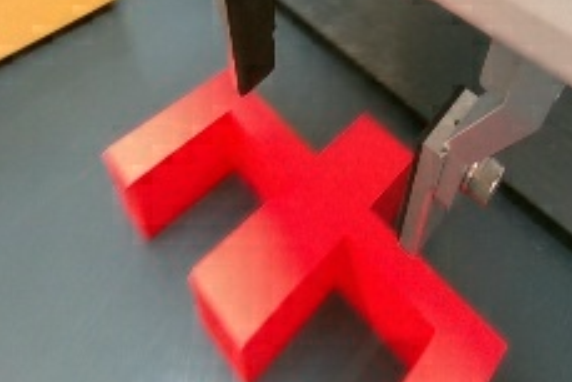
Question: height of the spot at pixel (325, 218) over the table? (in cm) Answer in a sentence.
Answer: The spot at pixel (325, 218) is 3.0 centimetres above the table.

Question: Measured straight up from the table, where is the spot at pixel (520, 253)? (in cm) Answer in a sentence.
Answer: Relative to the table, the height of the spot at pixel (520, 253) is 0.0 centimetres.

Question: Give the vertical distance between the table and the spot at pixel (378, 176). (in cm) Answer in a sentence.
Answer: The spot at pixel (378, 176) is 2.9 centimetres above the table.

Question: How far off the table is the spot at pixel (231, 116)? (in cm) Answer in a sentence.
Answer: Measured up from the table, the spot at pixel (231, 116) is at 2.8 centimetres.

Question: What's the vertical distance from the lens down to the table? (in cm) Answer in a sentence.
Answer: The lens's height over the table is 15.2 centimetres.

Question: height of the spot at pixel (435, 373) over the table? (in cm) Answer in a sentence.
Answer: Relative to the table, the height of the spot at pixel (435, 373) is 3.0 centimetres.

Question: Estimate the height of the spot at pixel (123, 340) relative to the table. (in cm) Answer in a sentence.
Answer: Measured up from the table, the spot at pixel (123, 340) is at 0.0 centimetres.

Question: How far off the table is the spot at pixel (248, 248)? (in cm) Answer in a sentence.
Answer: The spot at pixel (248, 248) is 3.0 centimetres above the table.

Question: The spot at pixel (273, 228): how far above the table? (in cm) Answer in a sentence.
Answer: Measured up from the table, the spot at pixel (273, 228) is at 2.9 centimetres.

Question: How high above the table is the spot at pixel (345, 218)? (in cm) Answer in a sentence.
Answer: Relative to the table, the height of the spot at pixel (345, 218) is 3.0 centimetres.

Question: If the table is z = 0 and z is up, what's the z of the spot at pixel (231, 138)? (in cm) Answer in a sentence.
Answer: The spot at pixel (231, 138) is 1.7 centimetres above the table.

